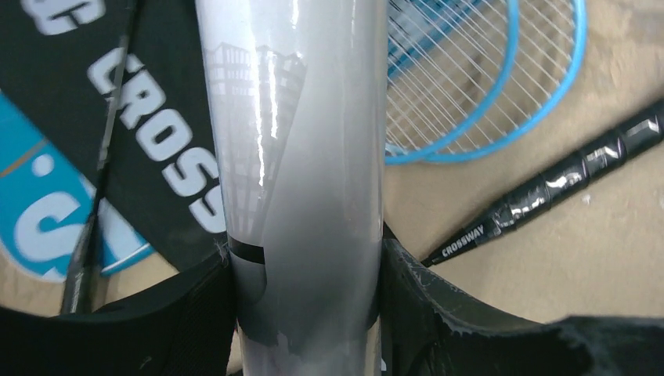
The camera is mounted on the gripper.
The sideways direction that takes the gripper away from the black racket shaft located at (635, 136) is left.
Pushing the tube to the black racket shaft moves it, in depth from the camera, farther
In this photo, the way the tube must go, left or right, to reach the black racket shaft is right.
